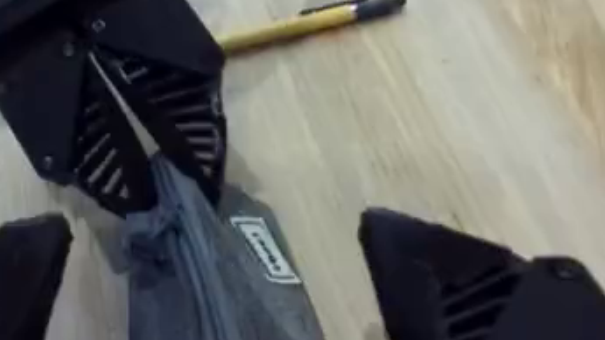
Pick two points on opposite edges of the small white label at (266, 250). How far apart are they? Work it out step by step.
Real size ≈ 3.5 cm
Endpoints: (243, 215), (288, 283)
Size in pixels = √((288 - 243)² + (283 - 215)²) = 82 px
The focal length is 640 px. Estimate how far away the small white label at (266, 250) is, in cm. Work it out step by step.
Depth = focal length × real size / size in pixels = 640 × 3.5 / 82 = 27.3 cm
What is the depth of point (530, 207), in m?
0.32
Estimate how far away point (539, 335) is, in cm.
12.4
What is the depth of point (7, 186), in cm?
36.3
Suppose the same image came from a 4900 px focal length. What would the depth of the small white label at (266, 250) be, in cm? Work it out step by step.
Depth = focal length × real size / size in pixels = 4900 × 3.5 / 82 = 209.1 cm
